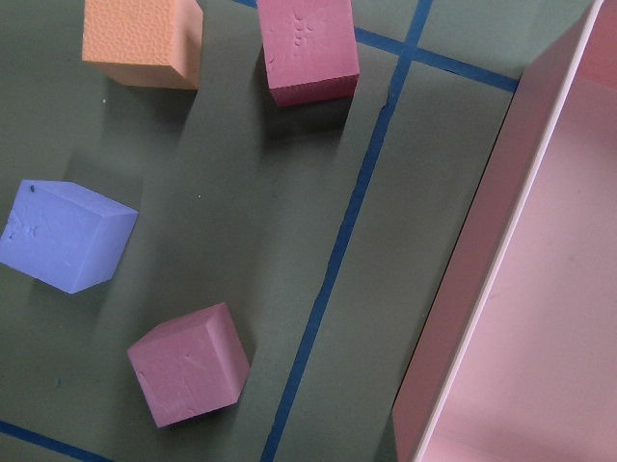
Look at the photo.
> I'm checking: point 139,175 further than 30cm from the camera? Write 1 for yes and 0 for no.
1
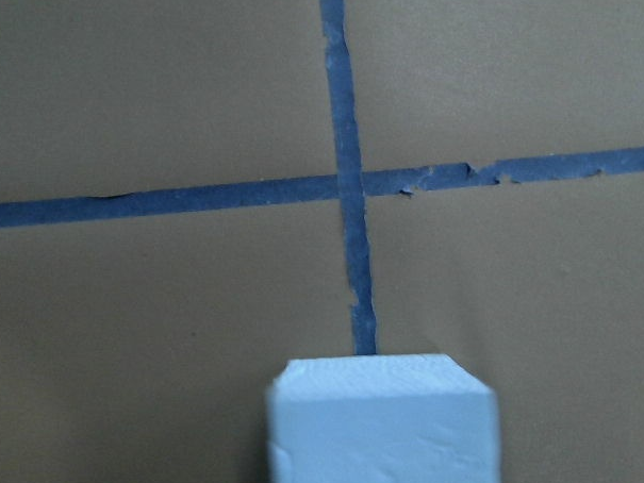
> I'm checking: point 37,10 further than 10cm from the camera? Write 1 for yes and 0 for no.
1
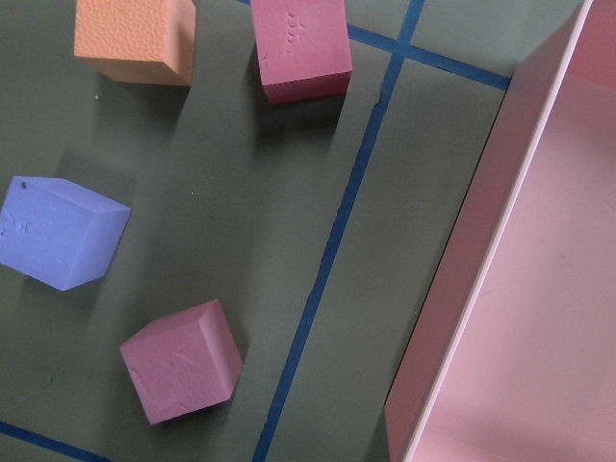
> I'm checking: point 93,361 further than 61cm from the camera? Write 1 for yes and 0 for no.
0
